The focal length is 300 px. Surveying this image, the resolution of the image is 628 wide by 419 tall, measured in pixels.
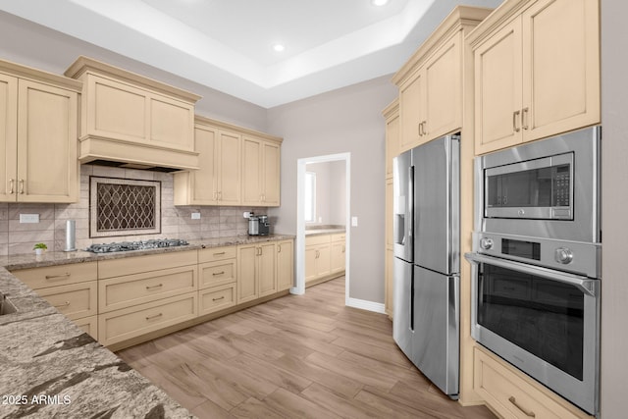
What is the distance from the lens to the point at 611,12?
46.5 inches

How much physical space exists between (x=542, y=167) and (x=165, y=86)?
3314mm

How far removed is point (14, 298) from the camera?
1.24 metres

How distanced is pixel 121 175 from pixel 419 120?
3070mm

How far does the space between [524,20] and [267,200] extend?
3.64 metres

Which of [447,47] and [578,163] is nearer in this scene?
[578,163]

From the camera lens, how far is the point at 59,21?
2.71 m

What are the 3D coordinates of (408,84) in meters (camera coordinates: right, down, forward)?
(0.83, -1.09, 2.65)

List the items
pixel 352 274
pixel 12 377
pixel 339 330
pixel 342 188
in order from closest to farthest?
pixel 12 377 < pixel 339 330 < pixel 352 274 < pixel 342 188

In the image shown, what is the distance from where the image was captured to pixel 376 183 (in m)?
3.87

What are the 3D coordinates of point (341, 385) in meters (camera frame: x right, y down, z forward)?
(0.21, 1.29, 2.22)

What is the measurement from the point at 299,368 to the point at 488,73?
250cm

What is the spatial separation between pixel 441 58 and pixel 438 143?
24.8 inches

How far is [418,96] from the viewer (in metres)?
2.48

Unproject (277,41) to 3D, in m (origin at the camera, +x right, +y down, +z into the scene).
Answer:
(-0.44, -1.99, 3.58)

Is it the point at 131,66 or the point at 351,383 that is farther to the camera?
the point at 131,66

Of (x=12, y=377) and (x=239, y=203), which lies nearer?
(x=12, y=377)

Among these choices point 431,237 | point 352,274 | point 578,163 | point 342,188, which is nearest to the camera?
point 578,163

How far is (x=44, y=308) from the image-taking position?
111 cm

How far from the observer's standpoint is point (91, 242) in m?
3.04

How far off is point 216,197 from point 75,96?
67.8 inches

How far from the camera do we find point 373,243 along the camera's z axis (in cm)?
389

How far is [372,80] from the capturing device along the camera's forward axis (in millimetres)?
3902
